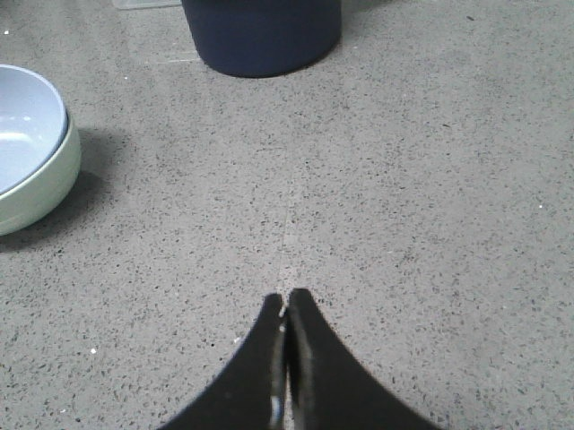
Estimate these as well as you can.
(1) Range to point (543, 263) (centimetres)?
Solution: 26.8 centimetres
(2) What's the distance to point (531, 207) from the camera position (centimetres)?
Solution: 29.6 centimetres
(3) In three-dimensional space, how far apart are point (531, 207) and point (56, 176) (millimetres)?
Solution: 326 millimetres
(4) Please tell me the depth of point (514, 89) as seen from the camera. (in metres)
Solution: 0.377 metres
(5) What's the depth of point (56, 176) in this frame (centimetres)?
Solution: 31.4 centimetres
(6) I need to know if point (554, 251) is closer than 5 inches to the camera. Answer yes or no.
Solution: no
